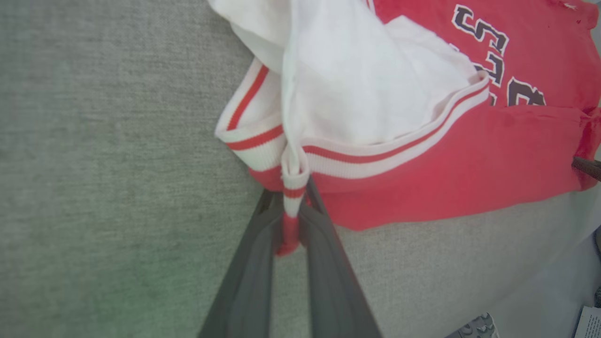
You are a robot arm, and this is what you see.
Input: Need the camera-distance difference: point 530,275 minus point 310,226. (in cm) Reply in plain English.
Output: 14.8 cm behind.
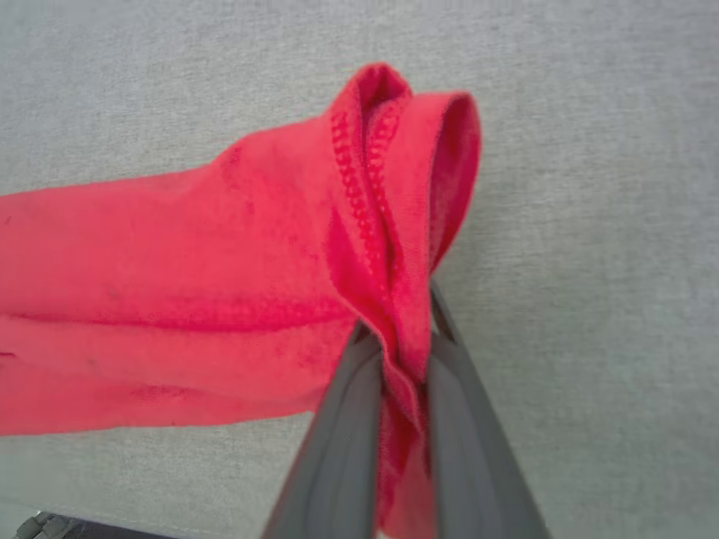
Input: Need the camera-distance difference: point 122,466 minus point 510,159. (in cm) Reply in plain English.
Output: 4.9 cm behind.
